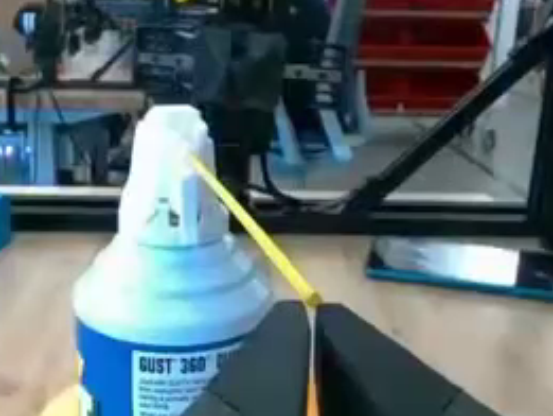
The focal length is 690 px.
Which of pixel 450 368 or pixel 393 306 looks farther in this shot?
pixel 393 306

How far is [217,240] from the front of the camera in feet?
0.73

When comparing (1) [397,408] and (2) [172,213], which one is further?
(2) [172,213]

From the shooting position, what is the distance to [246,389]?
0.07 m

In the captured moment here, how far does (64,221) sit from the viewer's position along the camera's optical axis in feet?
2.49

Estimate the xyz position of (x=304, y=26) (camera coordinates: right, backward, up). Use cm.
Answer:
(2.3, -60.0, 15.8)

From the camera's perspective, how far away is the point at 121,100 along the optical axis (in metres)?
2.26

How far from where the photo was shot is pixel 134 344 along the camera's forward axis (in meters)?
0.21

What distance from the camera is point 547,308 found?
621 mm

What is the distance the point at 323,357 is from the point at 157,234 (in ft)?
0.42

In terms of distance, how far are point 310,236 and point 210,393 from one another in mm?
705

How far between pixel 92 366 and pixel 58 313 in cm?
37.4

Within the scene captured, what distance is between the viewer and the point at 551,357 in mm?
533

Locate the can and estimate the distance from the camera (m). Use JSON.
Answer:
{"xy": [174, 313], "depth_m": 0.207}

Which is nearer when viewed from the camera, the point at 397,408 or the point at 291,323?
the point at 397,408

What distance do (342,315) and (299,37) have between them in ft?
1.71

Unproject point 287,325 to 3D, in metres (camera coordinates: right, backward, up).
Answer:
(0.001, -0.094, -0.016)

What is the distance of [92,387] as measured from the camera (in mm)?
216
